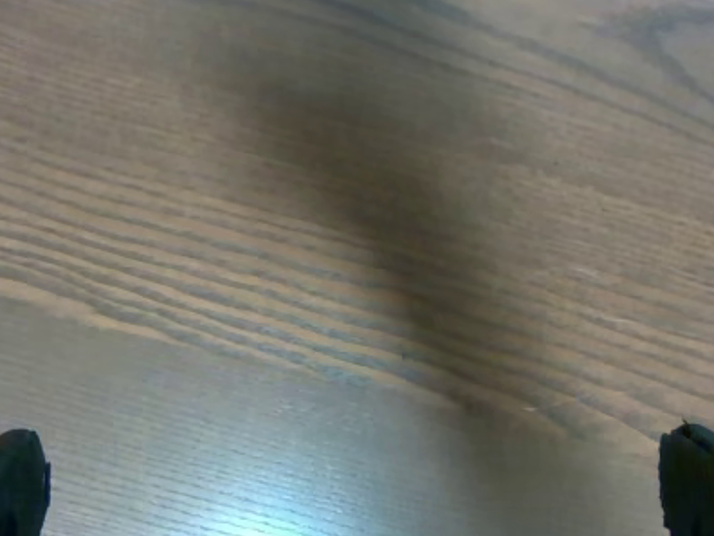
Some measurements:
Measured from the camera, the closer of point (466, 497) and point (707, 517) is point (707, 517).
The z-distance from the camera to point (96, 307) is 0.311 m.
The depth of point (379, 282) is 0.325 m.
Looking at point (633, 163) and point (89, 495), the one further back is point (633, 163).
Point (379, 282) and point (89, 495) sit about 0.182 m from each other.
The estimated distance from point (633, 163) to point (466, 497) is 0.219 m.
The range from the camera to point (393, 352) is 0.321 m.
